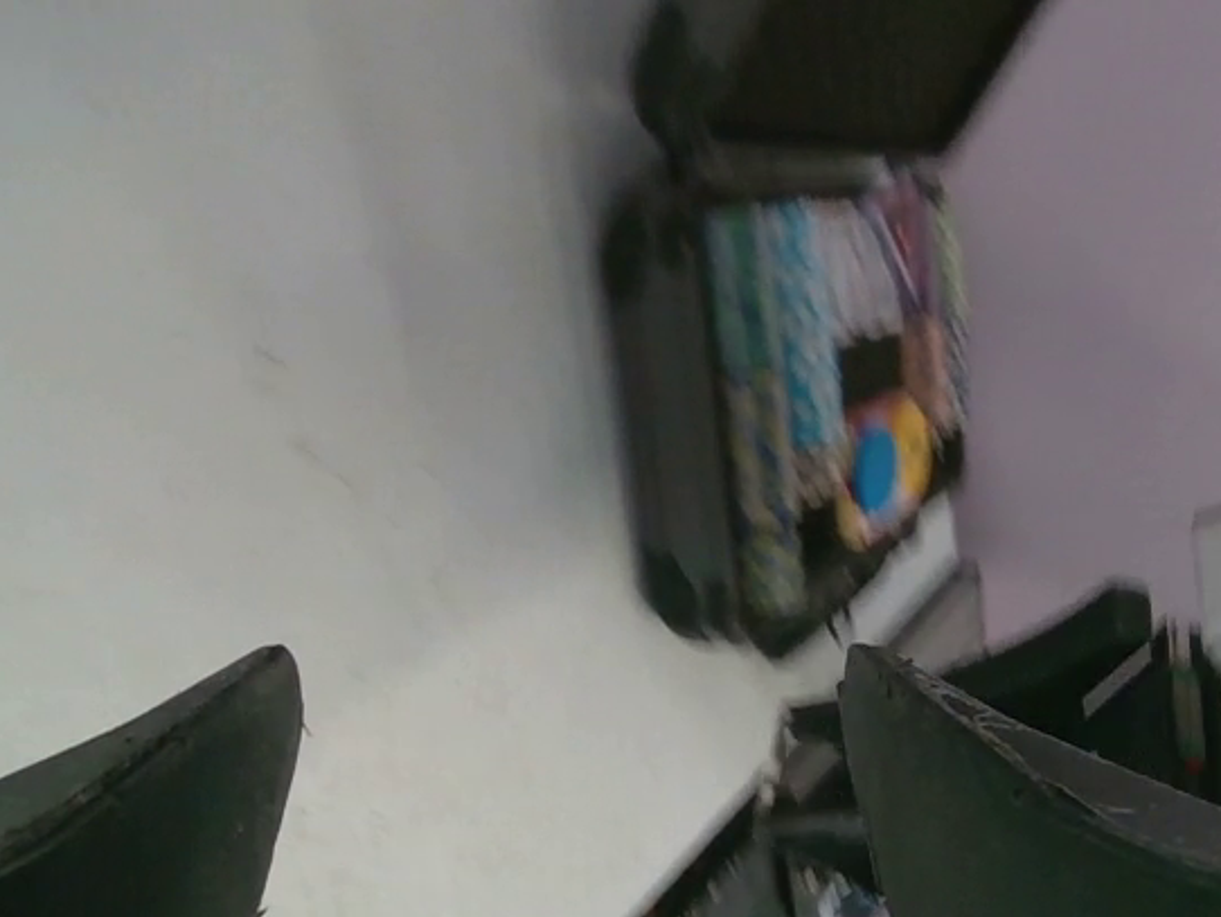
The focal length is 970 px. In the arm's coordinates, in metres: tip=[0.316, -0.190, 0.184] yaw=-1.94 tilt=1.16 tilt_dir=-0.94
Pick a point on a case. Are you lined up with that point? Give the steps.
Case: at (800, 95)
Where the gripper would land if lowered straight down: (66, 613)
Gap right in the image ≈ 0.315 m
Gap up in the image ≈ 0.233 m
Image right, in the arm's axes = (cos(yaw), sin(yaw)) = (cos(-1.94), sin(-1.94)) = (-0.361, -0.933)
Image up, in the arm's axes = (-sin(yaw), cos(yaw)) = (0.933, -0.361)
Move = gap right × image right + gap up × image up = 0.315 × (-0.361, -0.933) + 0.233 × (0.933, -0.361) = (0.104, -0.378) m
Goal = tip + move = (0.316, -0.190) + (0.104, -0.378) = (0.420, -0.568) m
Distance to move = √(0.104² + (-0.378)²) = 0.392 m
Lined up (within 0.02 m)? 0.392 ≥ 0.02, so no
